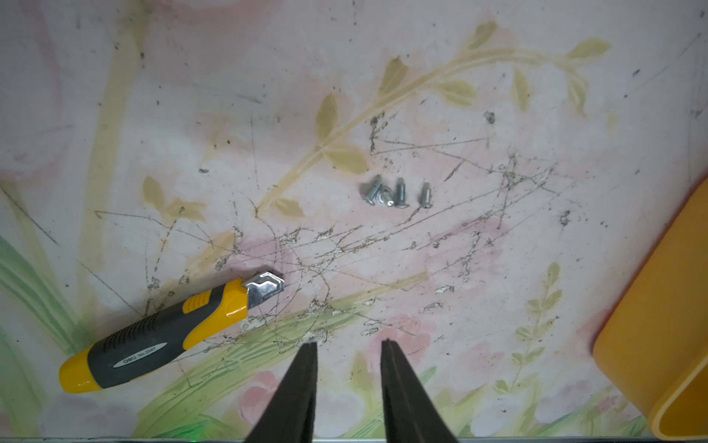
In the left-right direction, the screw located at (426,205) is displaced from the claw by 55 mm to the right.
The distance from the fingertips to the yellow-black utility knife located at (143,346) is 159 mm.
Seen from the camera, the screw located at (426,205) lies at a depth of 177 mm.
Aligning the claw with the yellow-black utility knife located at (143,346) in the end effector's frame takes 138 mm to the left and 60 mm down.
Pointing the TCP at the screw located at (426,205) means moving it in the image up.
